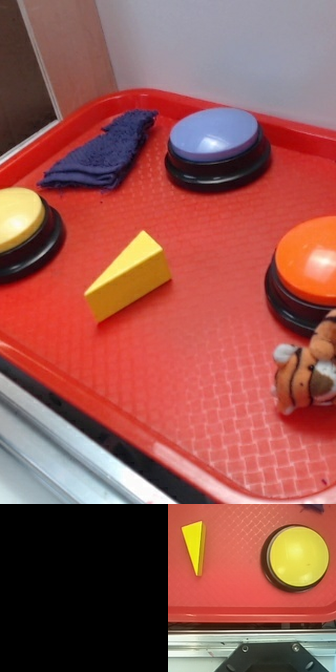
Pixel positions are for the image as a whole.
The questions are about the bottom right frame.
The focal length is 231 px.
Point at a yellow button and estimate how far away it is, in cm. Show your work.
Position in the image: (298, 556)
Opposite edges: (268, 556), (329, 556)
Size in the image = 329 - 268 = 61 px
True size ≈ 7.1 cm
Depth = focal length * true size / size in the image = 231 * 7.1 / 61 = 26.9 cm
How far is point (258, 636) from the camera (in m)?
0.282
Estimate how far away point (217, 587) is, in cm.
29.0
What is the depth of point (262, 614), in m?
0.280
